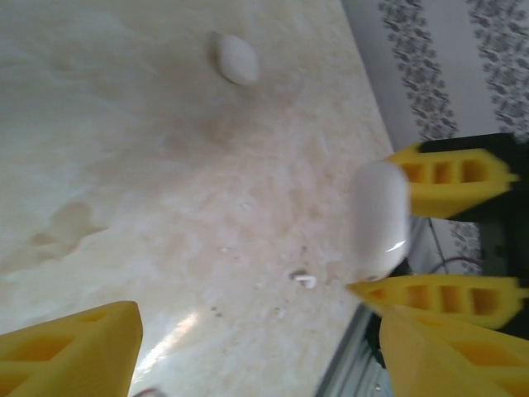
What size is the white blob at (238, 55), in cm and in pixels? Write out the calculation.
Actual span ≈ 4.5 cm
Endpoints: (238, 37), (238, 83)
Span in the image = 83 − 37 = 46 px
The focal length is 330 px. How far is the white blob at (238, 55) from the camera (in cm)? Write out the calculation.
Distance from the camera = focal length × actual span / span in the image = 330 × 4.5 / 46 = 32.3 cm
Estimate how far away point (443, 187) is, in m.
0.141
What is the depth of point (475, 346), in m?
0.070
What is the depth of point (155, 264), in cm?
24.3
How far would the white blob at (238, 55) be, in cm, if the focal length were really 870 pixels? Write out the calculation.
Distance from the camera = focal length × actual span / span in the image = 870 × 4.5 / 46 = 85.1 cm
